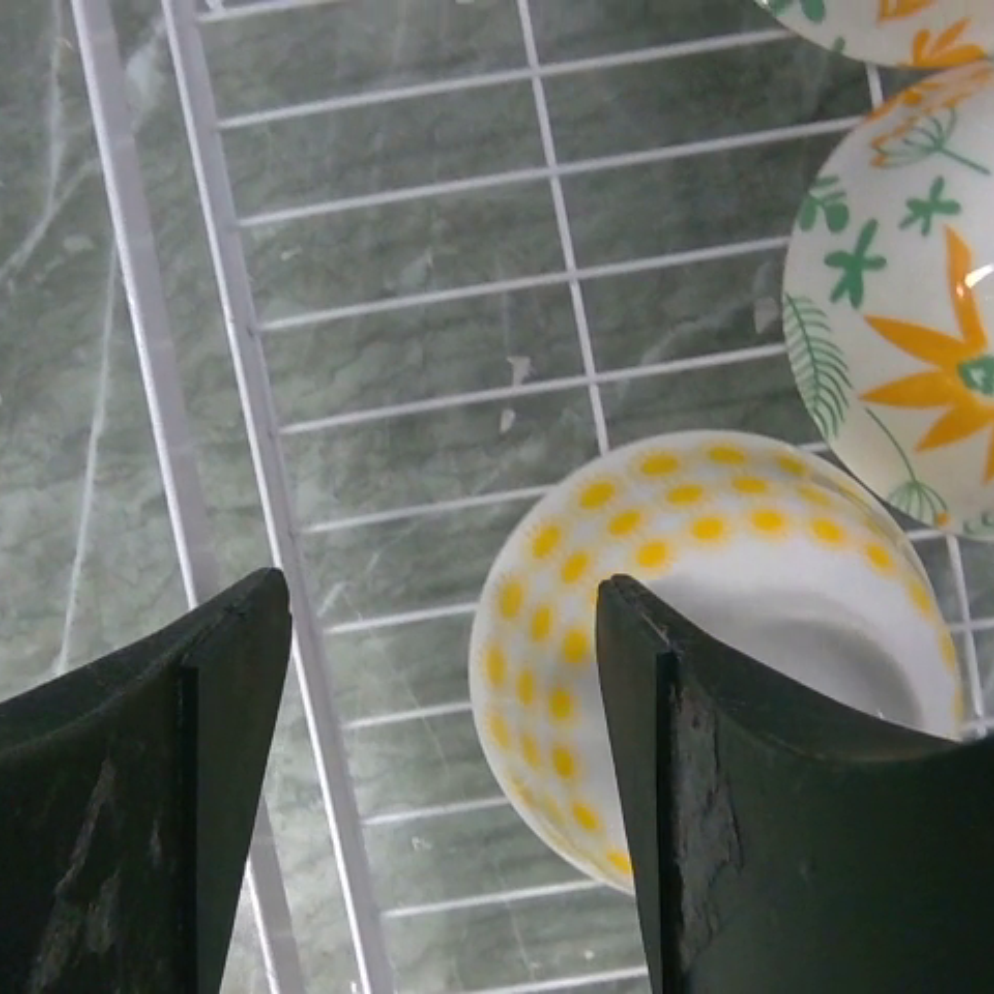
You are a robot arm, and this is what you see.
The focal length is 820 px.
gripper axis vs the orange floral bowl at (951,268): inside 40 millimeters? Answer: nope
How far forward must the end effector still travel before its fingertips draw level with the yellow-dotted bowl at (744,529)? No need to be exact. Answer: I'd say 17 millimeters.
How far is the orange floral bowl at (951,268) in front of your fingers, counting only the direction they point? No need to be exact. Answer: 59 millimeters forward.
